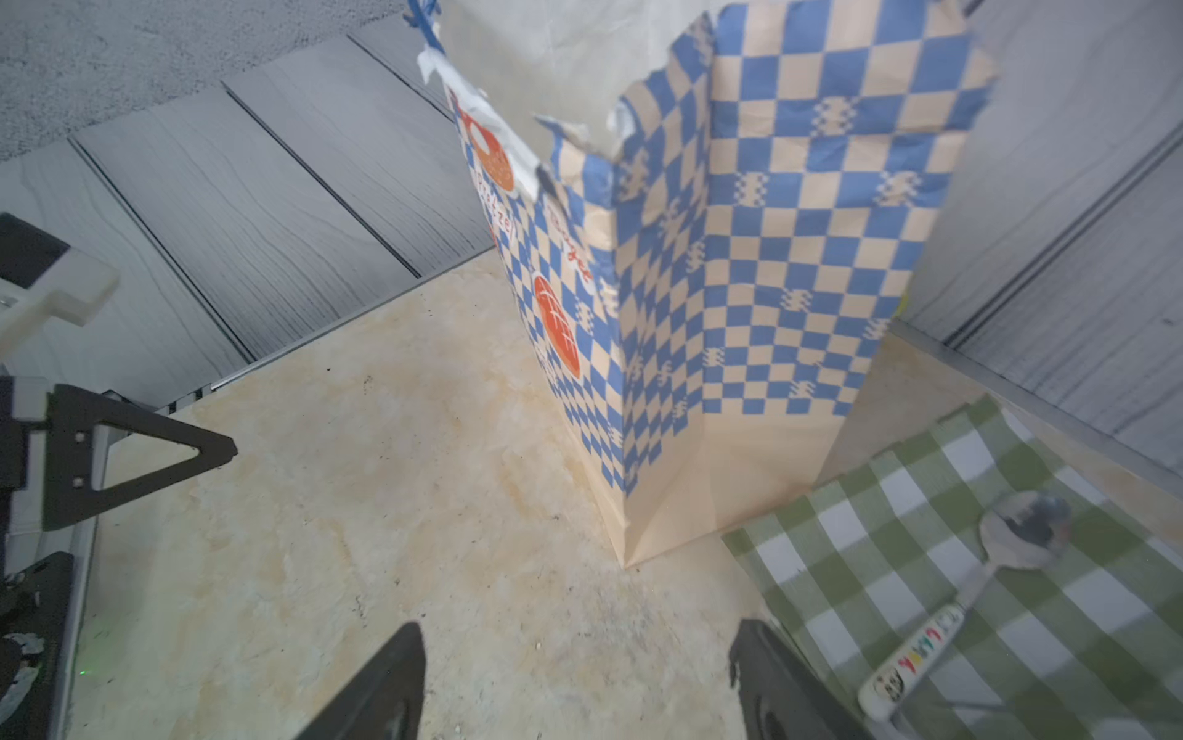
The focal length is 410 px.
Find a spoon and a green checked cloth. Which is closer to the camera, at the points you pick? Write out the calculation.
Spoon: pixel (1024, 528), depth: about 24.6 cm
Green checked cloth: pixel (1061, 661), depth: about 21.8 cm
Comparison: 21.8 < 24.6
Closer: green checked cloth
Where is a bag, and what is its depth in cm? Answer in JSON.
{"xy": [712, 222], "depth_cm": 15.5}
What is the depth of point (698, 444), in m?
0.255
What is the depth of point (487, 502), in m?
0.334
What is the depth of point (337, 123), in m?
0.432
